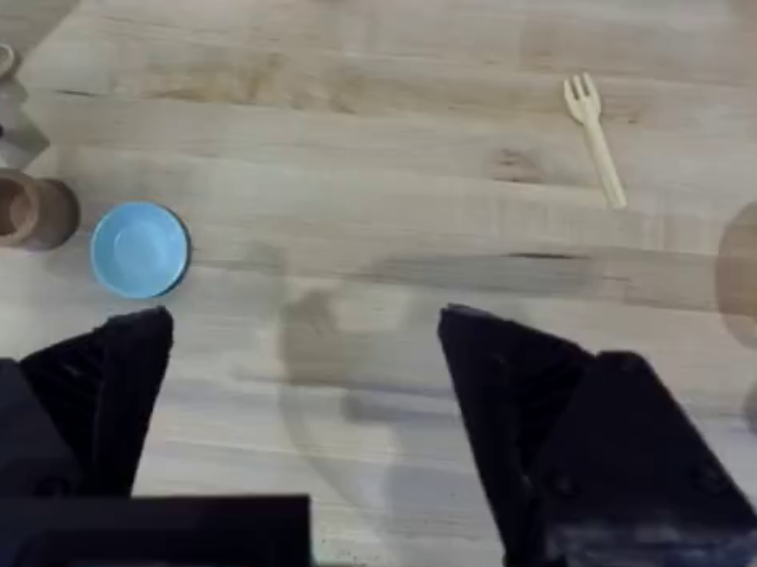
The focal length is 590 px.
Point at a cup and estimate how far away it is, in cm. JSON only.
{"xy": [20, 209], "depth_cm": 47.2}
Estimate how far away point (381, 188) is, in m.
0.481
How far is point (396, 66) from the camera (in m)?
0.483
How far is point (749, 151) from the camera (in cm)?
47.2
